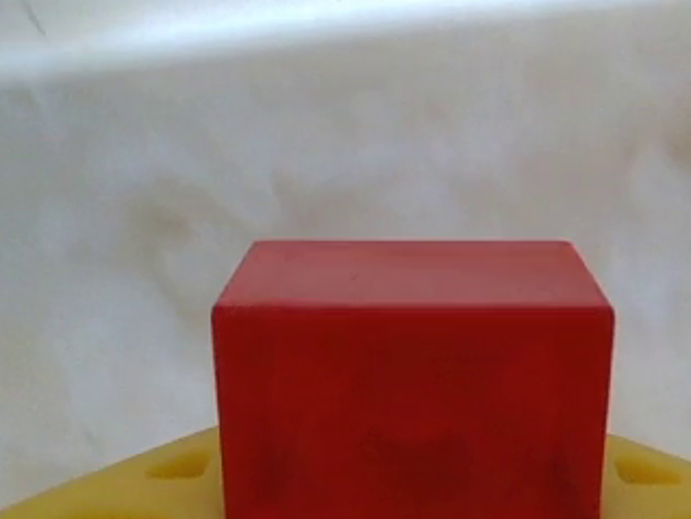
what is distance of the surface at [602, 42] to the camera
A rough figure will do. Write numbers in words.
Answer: One hundred forty-six millimetres.
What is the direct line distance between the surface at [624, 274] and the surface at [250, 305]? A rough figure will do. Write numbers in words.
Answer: One hundred one millimetres.
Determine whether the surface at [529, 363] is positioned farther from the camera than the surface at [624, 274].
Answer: No.
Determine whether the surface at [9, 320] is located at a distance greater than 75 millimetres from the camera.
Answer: Yes.
